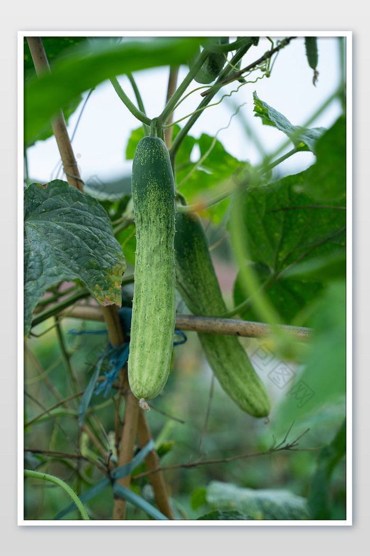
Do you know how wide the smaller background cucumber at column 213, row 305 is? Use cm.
3.1
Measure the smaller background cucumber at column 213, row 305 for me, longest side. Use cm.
19.5
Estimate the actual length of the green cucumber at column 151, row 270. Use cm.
19.9
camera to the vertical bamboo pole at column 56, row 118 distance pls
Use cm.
55.6
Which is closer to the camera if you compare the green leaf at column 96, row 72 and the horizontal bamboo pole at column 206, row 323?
green leaf
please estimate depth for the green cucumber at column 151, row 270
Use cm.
48.2
